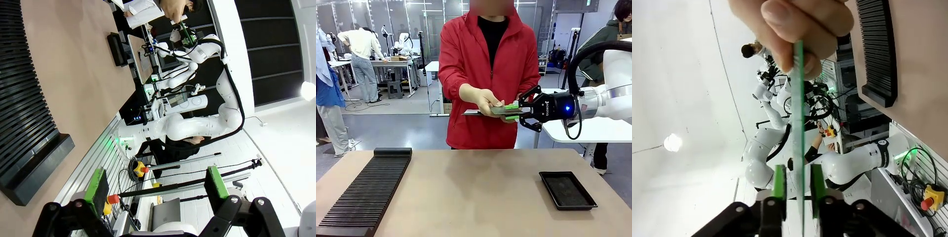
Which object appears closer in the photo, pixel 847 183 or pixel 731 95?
pixel 847 183

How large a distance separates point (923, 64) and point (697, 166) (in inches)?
209.99

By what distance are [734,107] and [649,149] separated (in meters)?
2.898

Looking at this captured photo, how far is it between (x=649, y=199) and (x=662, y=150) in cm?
195.3

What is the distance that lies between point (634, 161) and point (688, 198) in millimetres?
2111

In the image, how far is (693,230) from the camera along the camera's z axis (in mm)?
2847

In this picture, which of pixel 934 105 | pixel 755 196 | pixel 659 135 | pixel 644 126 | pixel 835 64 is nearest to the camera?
pixel 934 105

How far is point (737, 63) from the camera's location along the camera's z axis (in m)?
4.728

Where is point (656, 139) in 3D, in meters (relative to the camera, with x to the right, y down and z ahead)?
(-4.022, 0.604, 5.066)

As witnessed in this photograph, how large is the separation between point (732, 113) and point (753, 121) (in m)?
0.639

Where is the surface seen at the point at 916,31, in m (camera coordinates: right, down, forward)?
(0.314, -0.218, 0.396)

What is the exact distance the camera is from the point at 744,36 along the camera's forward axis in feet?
14.720

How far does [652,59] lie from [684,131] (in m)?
2.233

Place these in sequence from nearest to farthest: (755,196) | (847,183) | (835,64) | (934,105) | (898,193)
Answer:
(934,105) < (847,183) < (898,193) < (835,64) < (755,196)

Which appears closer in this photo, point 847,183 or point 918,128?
point 918,128

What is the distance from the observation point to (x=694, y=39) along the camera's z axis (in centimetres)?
429.8

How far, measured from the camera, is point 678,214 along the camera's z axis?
10.554ft

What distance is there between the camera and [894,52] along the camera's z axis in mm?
519

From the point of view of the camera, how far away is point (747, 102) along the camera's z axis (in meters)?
5.198

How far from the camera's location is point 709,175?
4.323 metres

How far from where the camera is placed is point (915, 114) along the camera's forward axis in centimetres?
49.3

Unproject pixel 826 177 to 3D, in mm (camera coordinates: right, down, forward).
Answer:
(156, 255, 825)

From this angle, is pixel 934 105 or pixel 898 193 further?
pixel 898 193
